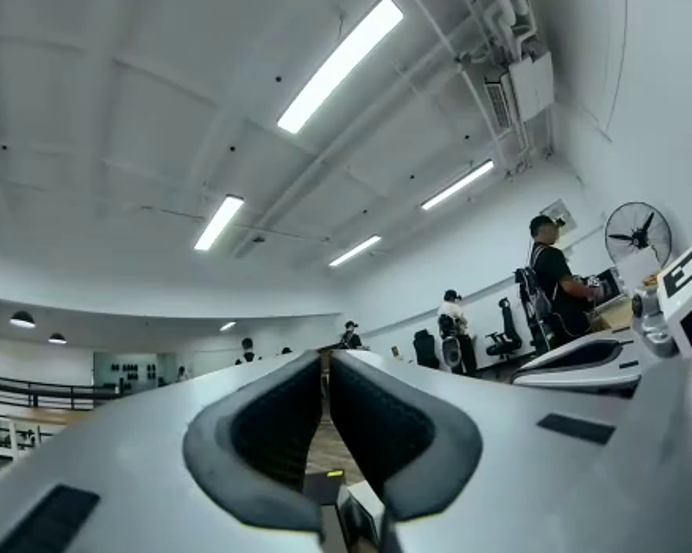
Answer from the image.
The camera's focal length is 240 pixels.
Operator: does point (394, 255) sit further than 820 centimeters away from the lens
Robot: nope
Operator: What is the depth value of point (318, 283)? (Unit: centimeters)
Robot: The depth is 587.7 centimeters.
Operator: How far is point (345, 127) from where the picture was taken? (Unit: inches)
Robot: Approximately 98.1 inches.
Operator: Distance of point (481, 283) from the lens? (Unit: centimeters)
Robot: It's about 413.9 centimeters away.
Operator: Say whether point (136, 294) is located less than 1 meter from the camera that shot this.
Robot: nope
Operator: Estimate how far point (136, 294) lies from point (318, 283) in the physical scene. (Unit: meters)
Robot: Somewhere around 3.887 meters.
